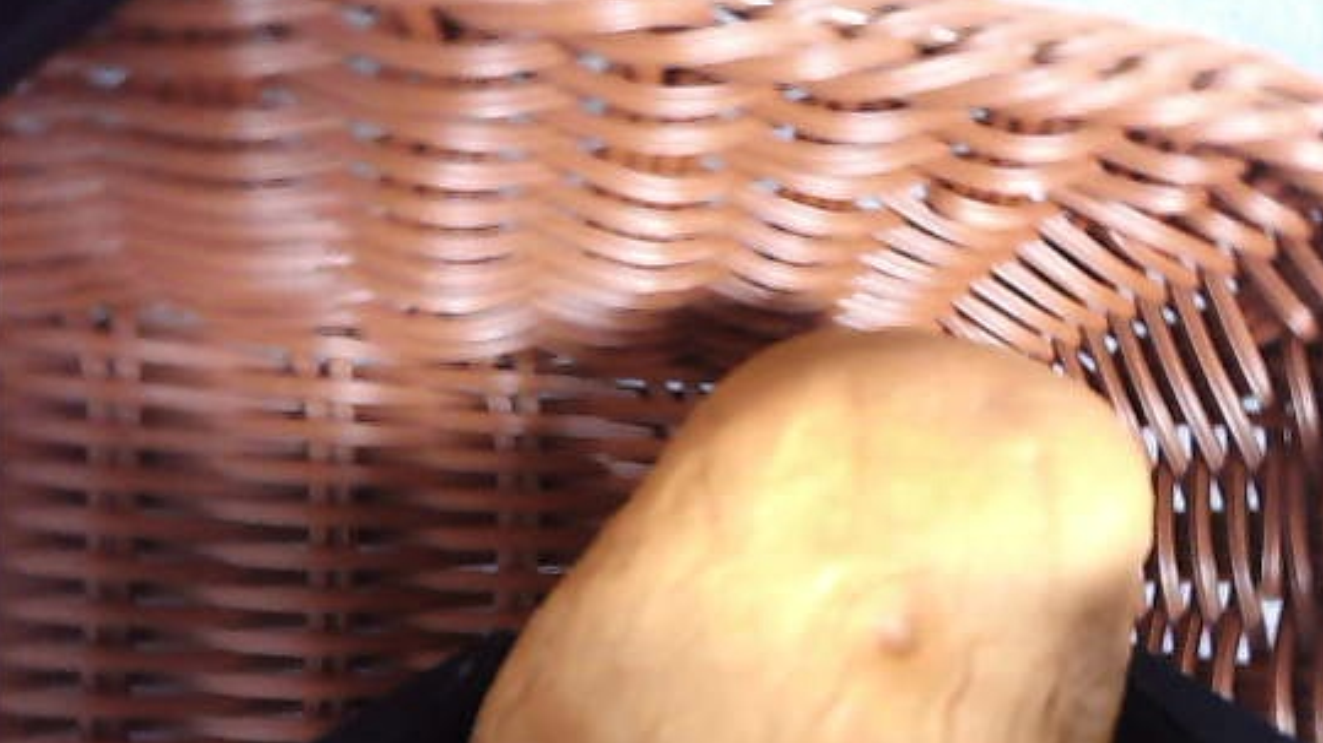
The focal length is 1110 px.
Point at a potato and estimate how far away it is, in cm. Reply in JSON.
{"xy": [811, 695], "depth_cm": 9.0}
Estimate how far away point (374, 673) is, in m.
0.156
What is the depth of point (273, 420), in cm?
15.0
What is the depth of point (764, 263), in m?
0.148
